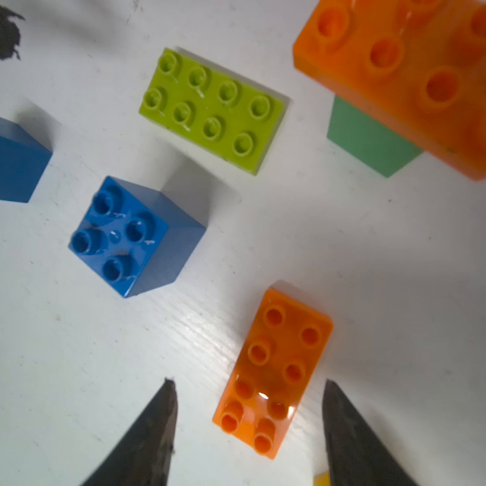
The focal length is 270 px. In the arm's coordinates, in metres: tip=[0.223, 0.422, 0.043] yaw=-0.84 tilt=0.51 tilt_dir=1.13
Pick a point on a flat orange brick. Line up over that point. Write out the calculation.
Flat orange brick: pixel (273, 372)
Spot straight below the gripper: (256, 368)
Error right in the picture ≈ 0.007 m
Error up in the picture ≈ -0.001 m
Picture right, in the arm's axes = (cos(yaw), sin(yaw)) = (cos(-0.84), sin(-0.84)) = (0.667, -0.745)
Picture up, in the arm's axes = (-sin(yaw), cos(yaw)) = (0.745, 0.667)
Move = error right × picture right + error up × picture up = 0.007 × (0.667, -0.745) + (-0.001) × (0.745, 0.667) = (0.004, -0.006) m
New position = tip + move = (0.223, 0.422) + (0.004, -0.006) = (0.227, 0.416) m
Distance to move = √(0.004² + (-0.006)²) = 0.007 m
Lined up before the move (within 0.02 m)? 0.007 < 0.02, so yes
